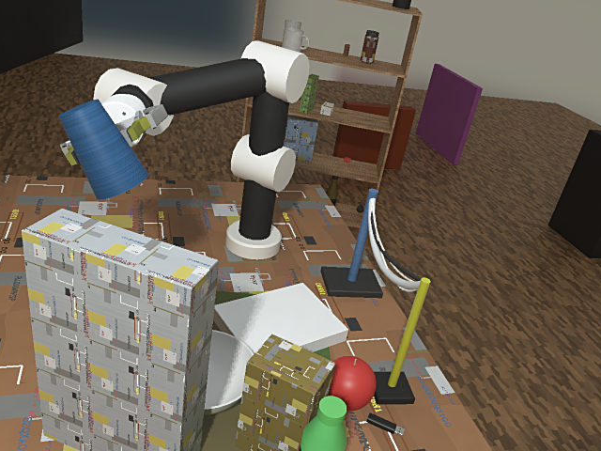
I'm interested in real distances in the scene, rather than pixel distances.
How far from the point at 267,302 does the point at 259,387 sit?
300 millimetres

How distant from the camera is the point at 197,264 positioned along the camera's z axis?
52.6 cm

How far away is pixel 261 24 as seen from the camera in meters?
2.443

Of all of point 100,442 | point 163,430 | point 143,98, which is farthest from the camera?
point 143,98

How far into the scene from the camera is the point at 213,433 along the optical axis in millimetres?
712

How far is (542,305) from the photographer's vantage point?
7.683 feet

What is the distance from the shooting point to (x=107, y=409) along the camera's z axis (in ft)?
1.999

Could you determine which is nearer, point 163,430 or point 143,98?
point 163,430

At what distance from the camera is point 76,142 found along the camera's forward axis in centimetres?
60.8

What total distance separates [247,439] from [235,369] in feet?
0.428

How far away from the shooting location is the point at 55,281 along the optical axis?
0.547m

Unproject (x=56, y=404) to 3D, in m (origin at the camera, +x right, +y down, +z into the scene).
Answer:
(-0.284, 0.209, 0.637)

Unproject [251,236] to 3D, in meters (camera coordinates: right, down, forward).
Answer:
(-0.098, 0.022, 1.081)

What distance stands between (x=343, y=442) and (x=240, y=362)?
0.834ft

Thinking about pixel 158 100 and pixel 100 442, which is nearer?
pixel 100 442

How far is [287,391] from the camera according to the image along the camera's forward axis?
2.024 feet

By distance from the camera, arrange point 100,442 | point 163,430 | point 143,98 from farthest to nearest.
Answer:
point 143,98
point 100,442
point 163,430

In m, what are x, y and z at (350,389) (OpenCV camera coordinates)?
(0.070, 0.227, 0.739)

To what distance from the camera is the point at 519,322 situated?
2.204 metres

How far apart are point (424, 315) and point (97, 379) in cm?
172.8

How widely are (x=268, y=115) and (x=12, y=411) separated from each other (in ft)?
1.940

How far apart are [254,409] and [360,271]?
481 millimetres
